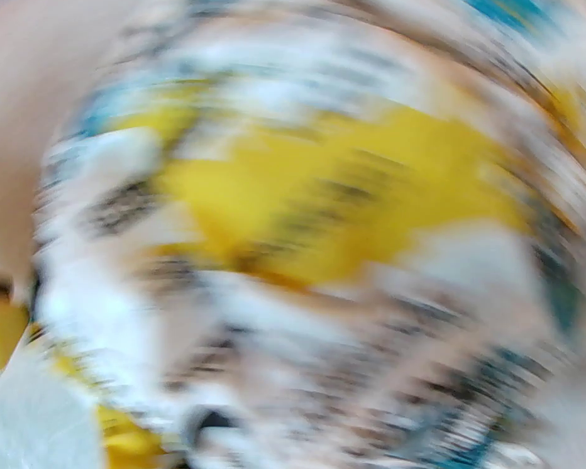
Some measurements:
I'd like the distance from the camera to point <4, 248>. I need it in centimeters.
25.8 cm
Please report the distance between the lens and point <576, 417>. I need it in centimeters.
13.7 cm
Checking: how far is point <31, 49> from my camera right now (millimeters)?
299 mm
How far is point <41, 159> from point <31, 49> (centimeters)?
14.1 cm
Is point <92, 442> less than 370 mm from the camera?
Yes
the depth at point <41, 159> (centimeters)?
25.8 cm
